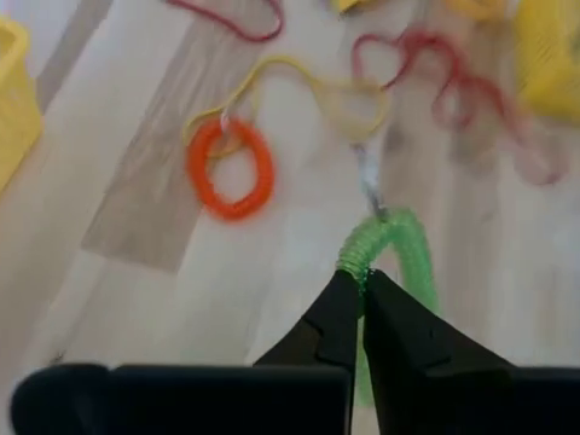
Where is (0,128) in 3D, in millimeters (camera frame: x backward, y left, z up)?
(-164, 114, 35)

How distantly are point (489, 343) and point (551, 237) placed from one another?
87 mm

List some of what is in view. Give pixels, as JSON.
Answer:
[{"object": "orange band", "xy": [227, 168]}]

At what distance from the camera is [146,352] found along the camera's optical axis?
0.597 ft

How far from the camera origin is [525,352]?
213 millimetres

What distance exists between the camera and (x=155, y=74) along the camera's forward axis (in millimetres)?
226

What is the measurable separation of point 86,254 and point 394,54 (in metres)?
0.22

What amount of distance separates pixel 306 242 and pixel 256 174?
0.05 meters

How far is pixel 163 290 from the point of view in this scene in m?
0.19

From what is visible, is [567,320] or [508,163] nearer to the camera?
[567,320]

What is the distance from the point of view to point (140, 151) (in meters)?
0.21

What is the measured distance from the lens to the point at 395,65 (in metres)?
0.26

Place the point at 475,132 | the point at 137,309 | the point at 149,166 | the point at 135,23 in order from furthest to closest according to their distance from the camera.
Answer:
the point at 475,132
the point at 135,23
the point at 149,166
the point at 137,309

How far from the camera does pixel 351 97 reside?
0.804 feet

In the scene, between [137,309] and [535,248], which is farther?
[535,248]

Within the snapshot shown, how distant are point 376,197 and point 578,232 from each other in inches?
5.69

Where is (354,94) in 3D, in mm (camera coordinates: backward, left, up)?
(-246, -41, 78)

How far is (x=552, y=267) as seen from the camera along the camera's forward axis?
234mm
